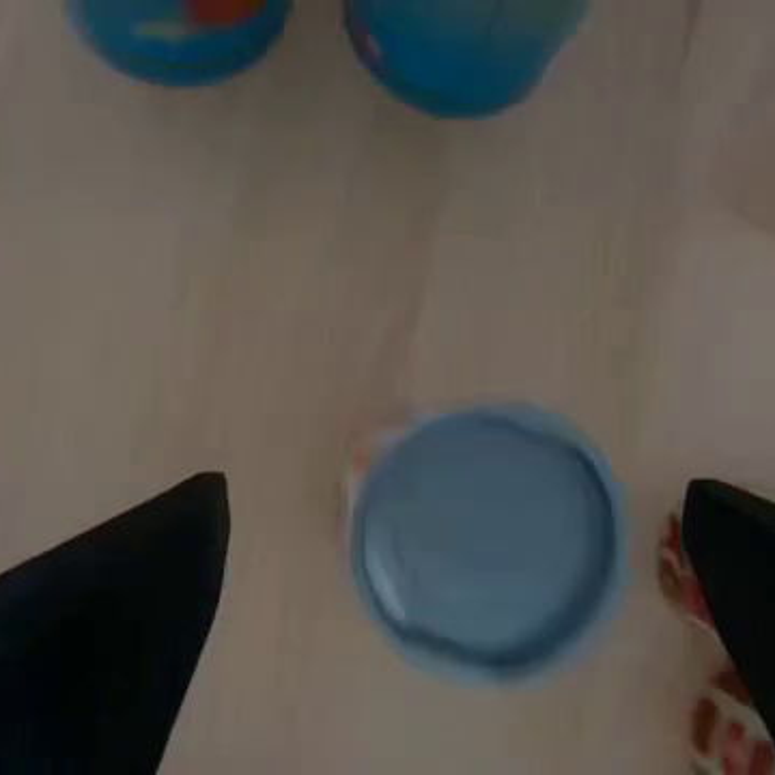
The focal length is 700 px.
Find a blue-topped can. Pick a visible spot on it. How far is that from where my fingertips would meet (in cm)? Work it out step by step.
Where the fingertips would meet: pixel (473, 515), depth ≈ 11.0 cm
Blue-topped can: pixel (489, 541), depth ≈ 15.9 cm
Ahead = object depth - fingertip depth = 15.9 - 11.0 = 4.9 cm
Right of the fingertips ≈ 0.8 cm
Down from the fingertips ≈ 1.5 cm
Total distance = sqrt(ahead^2 + right^2 + down^2) = sqrt(4.9^2 + 0.8^2 + 1.5^2) = 5.2 cm
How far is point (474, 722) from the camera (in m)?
0.251
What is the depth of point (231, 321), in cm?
23.9
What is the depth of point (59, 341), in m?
0.230
